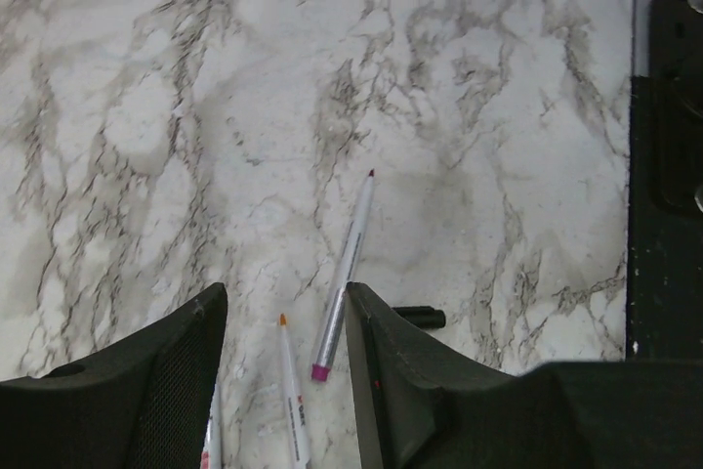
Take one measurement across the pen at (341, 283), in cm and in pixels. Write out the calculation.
Real span: about 13.4 cm
Edge pixels: (317, 380), (369, 172)
Span in the image = sqrt((369 - 317)^2 + (380 - 172)^2) = 214 px
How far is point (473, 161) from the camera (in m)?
0.286
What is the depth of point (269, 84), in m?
0.301
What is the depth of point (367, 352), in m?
0.102
